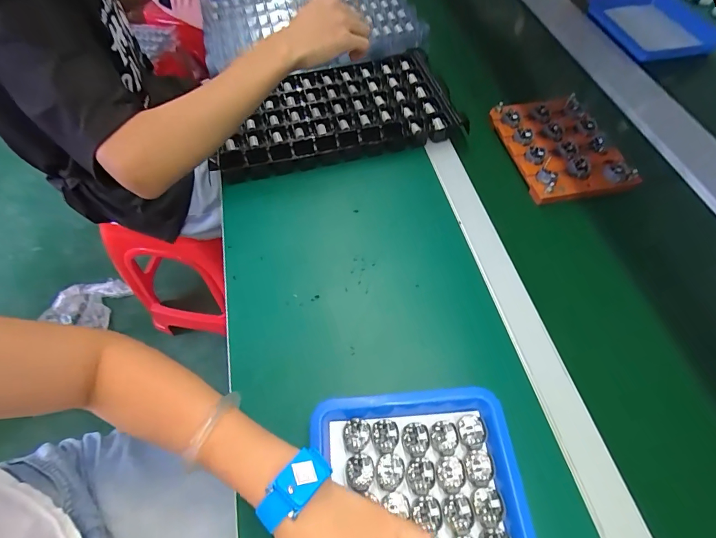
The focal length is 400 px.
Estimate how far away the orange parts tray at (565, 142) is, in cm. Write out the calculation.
Endpoints: (489, 113), (641, 181)
True size: about 24.0 cm
Size in pixels = sqrt((641 - 489)^2 + (181 - 113)^2) = 167 px
Distance from the camera = focal length * true size / size in pixels = 400 * 24.0 / 167 = 57.5 cm
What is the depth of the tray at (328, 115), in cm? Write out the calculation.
Endpoints: (217, 164), (461, 113)
True size: about 37.4 cm
Size in pixels = sqrt((461 - 217)^2 + (164 - 113)^2) = 249 px
Distance from the camera = focal length * true size / size in pixels = 400 * 37.4 / 249 = 60.1 cm
